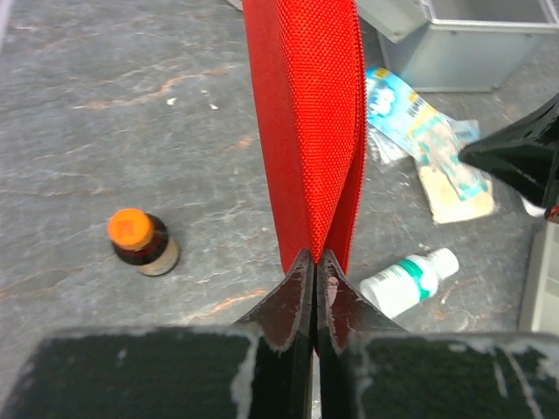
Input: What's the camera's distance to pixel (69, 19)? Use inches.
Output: 18.5 inches
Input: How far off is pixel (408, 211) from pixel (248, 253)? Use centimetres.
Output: 18.6 centimetres
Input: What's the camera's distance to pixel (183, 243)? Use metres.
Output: 0.391 metres
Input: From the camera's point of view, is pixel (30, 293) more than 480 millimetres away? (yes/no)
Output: no
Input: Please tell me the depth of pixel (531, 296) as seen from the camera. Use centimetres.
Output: 37.6 centimetres
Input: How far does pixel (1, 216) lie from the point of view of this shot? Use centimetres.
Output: 38.7 centimetres
